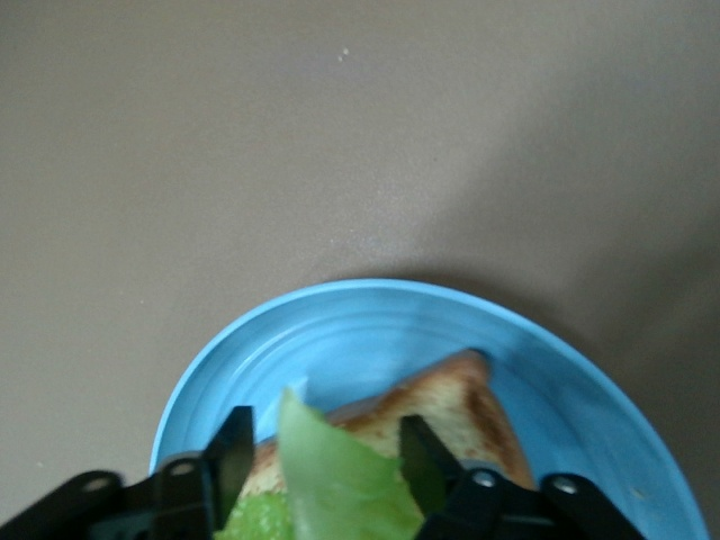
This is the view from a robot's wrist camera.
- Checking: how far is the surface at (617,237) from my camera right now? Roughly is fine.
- 0.15 m
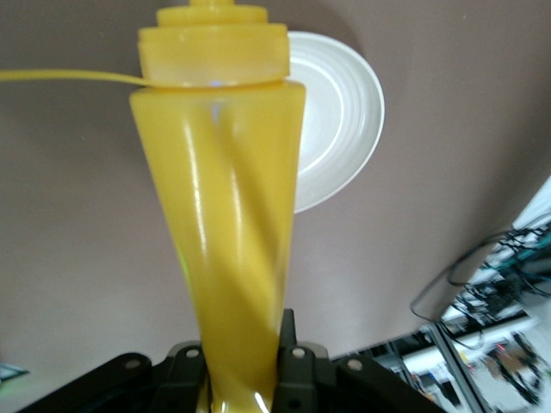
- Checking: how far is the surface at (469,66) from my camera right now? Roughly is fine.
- 0.31 m
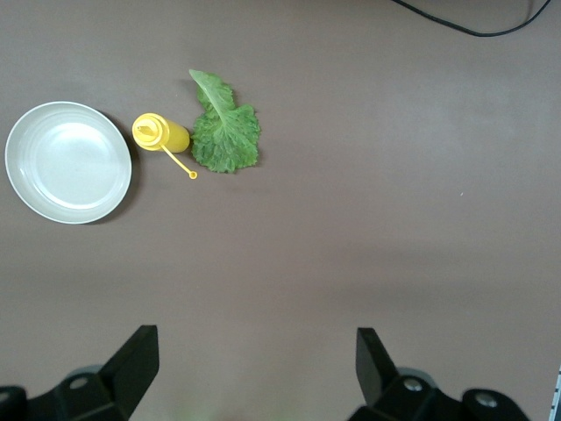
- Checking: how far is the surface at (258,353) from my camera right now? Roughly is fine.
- 0.65 m
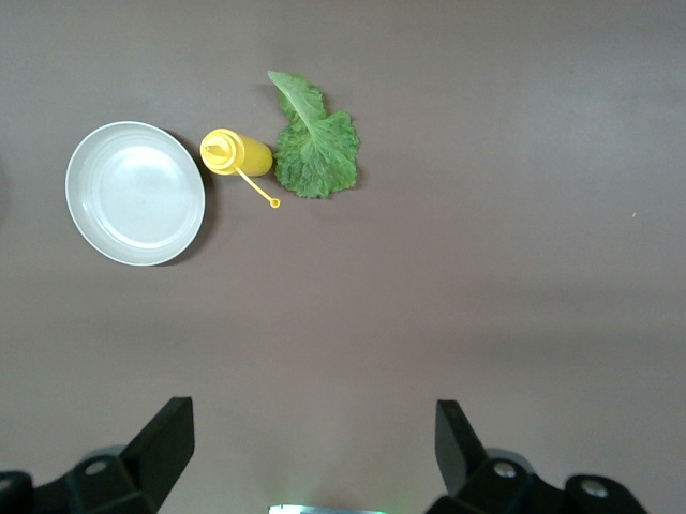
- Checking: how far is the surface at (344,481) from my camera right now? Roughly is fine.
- 0.67 m
